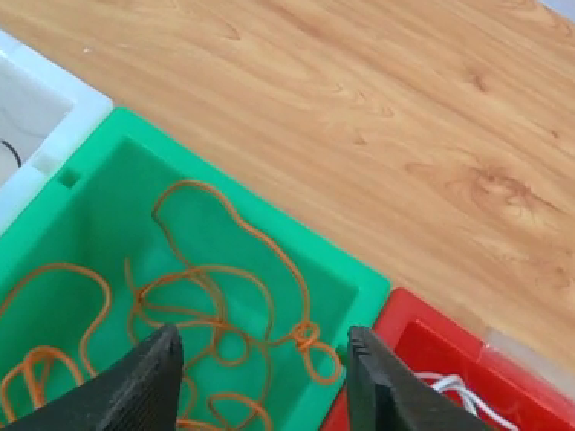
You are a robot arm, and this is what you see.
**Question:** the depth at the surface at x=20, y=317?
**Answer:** About 0.226 meters

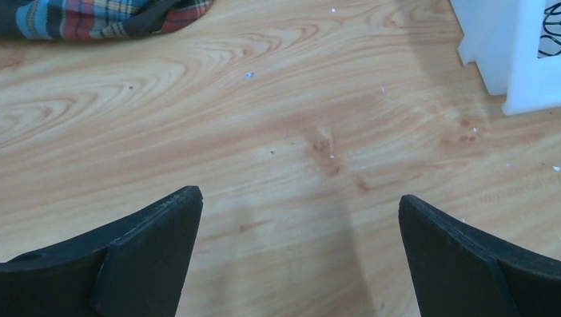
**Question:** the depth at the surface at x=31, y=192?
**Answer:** About 0.233 meters

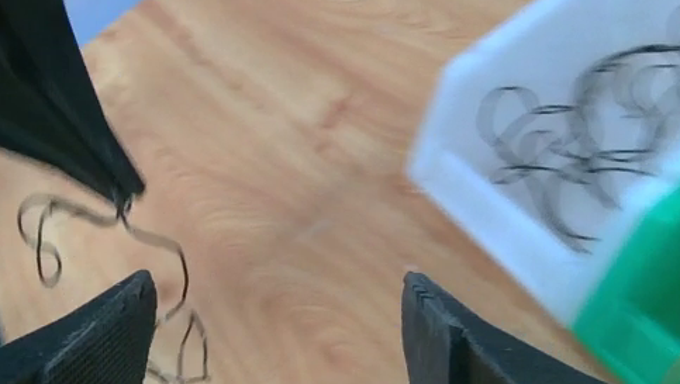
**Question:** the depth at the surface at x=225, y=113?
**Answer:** About 0.472 meters

